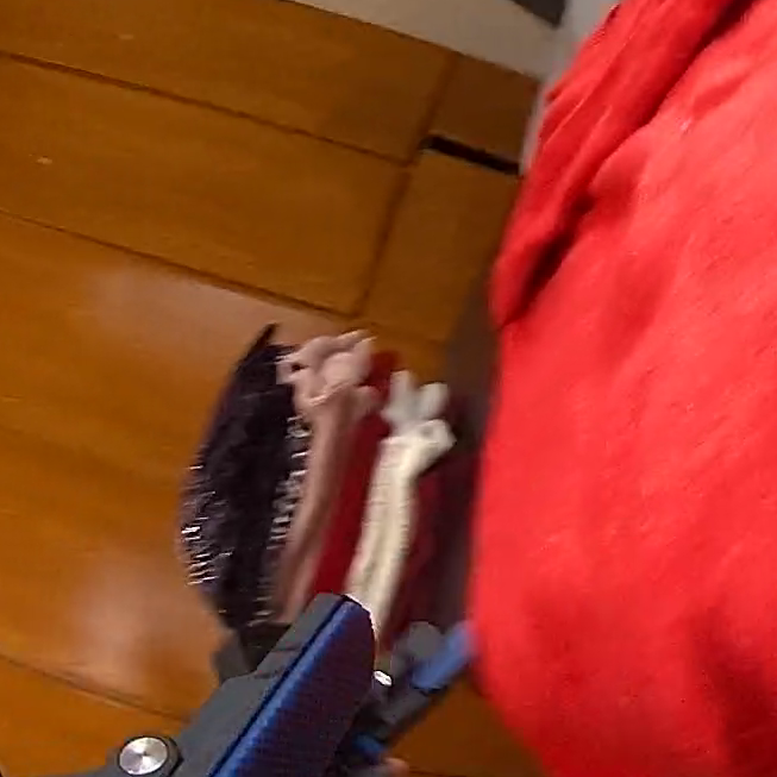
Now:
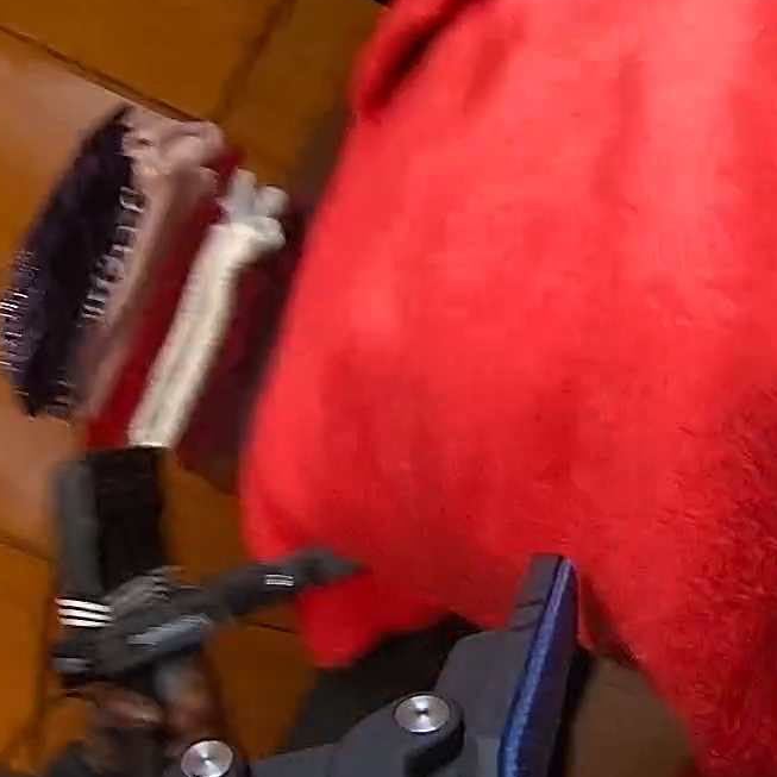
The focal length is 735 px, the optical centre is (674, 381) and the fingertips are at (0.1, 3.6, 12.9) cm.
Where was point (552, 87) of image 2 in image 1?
[696, 320]
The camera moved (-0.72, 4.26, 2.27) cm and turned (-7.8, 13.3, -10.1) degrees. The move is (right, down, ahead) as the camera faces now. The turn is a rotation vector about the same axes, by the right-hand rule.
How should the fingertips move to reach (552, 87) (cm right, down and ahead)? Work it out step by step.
Match in image 1: (696, 320)
Lens distortion: too large to triangulate
Depth by eye: about 17.1 cm
Right of the camera: about -3.0 cm
Down from the camera: about -7.3 cm
Offset = (right, down, depth) - fingertips = (-3.0, -7.3, 17.1) - (0.1, 3.6, 12.9) = (-3.1, -10.9, 4.2) cm
Would the fingertips close on that exact spot? no
